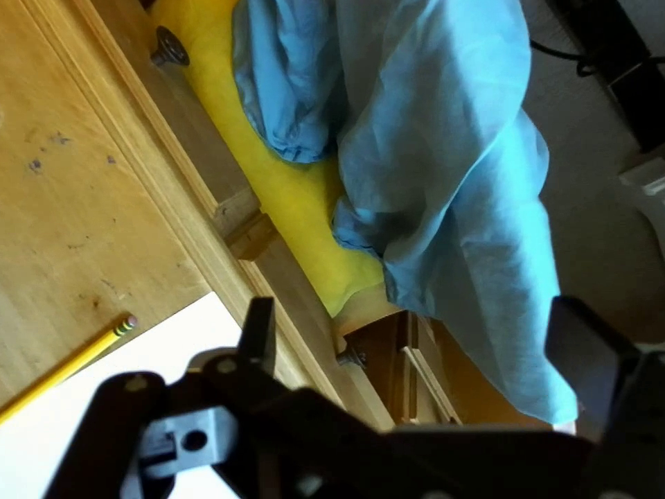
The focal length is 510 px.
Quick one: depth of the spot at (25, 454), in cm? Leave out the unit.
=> 36.8
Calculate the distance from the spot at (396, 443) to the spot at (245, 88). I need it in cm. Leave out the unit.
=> 45.8
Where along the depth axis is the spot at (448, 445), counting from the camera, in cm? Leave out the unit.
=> 9.2
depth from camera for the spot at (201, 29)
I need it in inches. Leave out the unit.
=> 20.0
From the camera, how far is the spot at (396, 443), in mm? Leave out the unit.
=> 86
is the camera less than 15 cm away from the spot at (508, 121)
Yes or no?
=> no
